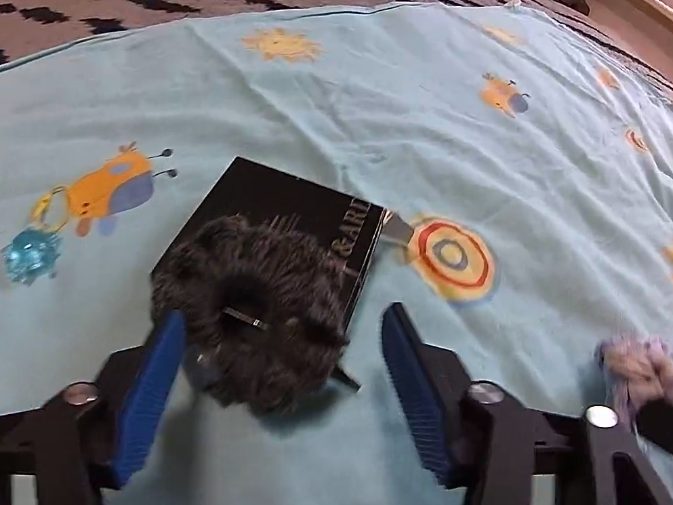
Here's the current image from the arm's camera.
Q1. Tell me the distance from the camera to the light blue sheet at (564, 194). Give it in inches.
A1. 8.5 in

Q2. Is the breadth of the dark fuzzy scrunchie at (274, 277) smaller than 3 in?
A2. yes

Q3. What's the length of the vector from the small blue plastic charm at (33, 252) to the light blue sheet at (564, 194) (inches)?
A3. 11.5 in

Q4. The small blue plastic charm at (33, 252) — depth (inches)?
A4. 6.5 in

